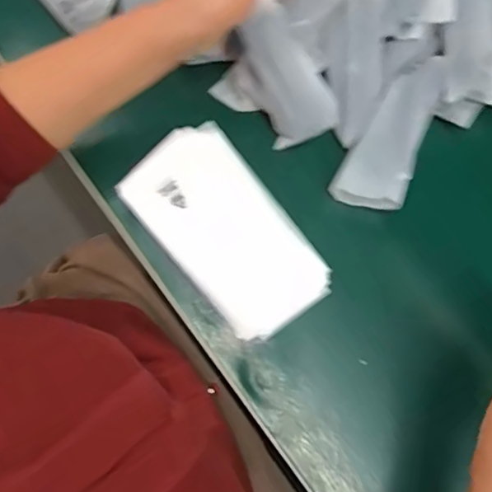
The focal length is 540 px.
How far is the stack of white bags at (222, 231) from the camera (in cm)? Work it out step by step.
Edge pixels: (157, 146), (299, 316)
True span: about 18.4 cm
Span in the image = sqrt((299 - 157)^2 + (316 - 146)^2) = 222 px
Distance = focal length * true span / span in the image = 540 * 18.4 / 222 = 44.8 cm
